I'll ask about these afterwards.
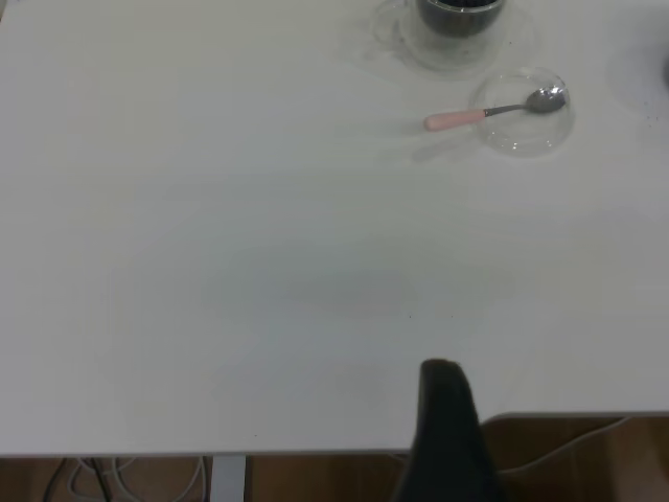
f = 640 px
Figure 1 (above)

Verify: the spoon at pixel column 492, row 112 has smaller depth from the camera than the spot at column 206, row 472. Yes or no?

yes

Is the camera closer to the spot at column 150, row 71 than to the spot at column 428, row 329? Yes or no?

no

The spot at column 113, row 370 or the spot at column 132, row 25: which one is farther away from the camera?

spot at column 132, row 25

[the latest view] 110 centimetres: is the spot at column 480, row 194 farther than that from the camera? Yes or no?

no

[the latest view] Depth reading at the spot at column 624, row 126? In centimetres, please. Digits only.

56.3

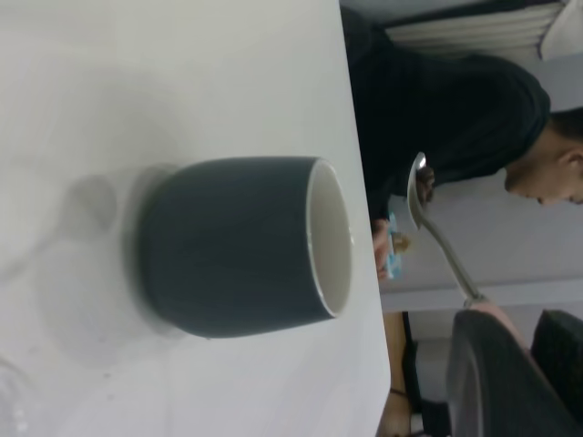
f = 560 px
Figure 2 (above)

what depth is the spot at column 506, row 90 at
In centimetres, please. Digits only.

102.9

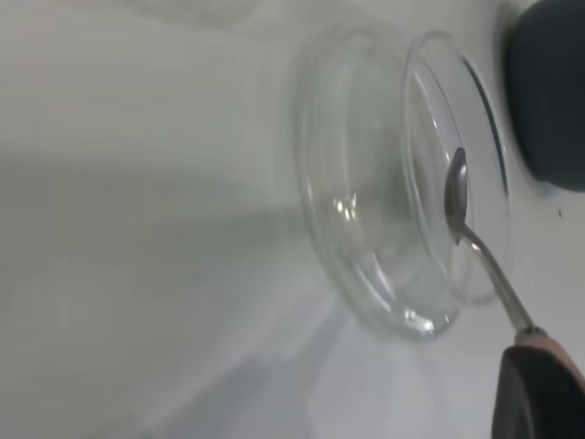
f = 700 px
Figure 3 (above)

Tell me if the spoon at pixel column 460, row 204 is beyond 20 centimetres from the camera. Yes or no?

yes

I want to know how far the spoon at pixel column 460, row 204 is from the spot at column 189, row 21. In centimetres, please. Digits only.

13.6

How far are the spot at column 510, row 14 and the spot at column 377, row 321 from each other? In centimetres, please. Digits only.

20.3

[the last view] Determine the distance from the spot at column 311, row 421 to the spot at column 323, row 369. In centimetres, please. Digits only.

1.3

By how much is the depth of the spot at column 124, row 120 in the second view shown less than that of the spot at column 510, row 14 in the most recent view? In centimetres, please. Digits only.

5.8

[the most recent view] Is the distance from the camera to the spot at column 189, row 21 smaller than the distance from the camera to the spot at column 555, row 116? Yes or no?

yes

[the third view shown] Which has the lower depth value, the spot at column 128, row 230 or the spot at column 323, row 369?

spot at column 128, row 230

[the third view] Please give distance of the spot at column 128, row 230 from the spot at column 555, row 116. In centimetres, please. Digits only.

22.0

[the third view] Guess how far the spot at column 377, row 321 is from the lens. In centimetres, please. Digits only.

19.3

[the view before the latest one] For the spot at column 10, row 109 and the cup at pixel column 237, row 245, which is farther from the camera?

cup at pixel column 237, row 245

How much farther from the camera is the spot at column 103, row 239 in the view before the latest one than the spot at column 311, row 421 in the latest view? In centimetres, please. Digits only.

8.9

